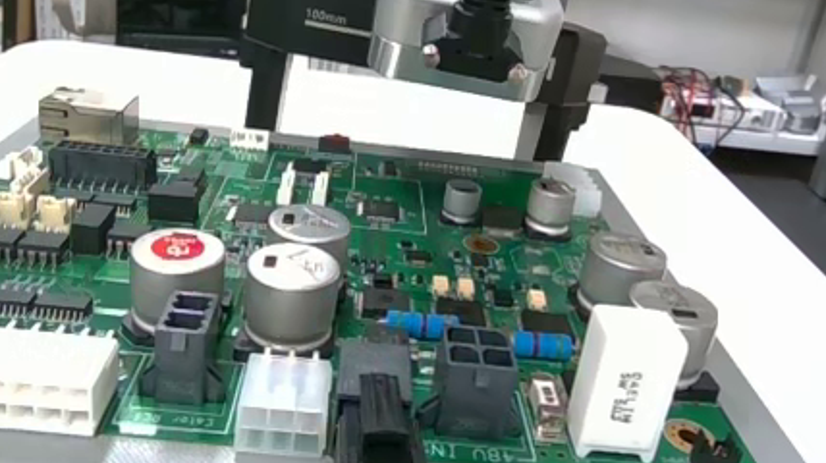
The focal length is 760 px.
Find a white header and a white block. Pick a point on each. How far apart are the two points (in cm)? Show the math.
White header: pixel (288, 406), depth ≈ 12.3 cm
White block: pixel (620, 377), depth ≈ 12.8 cm
Difference in the image plane ≈ 5.6 cm
Depth difference = 12.8 - 12.3 = 0.5 cm
Distance = sqrt(difference in the image plane^2 + depth difference^2) = sqrt(5.6^2 + 0.5^2) = 5.6 cm
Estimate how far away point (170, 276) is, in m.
0.148
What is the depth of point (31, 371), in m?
0.123
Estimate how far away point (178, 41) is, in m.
1.770
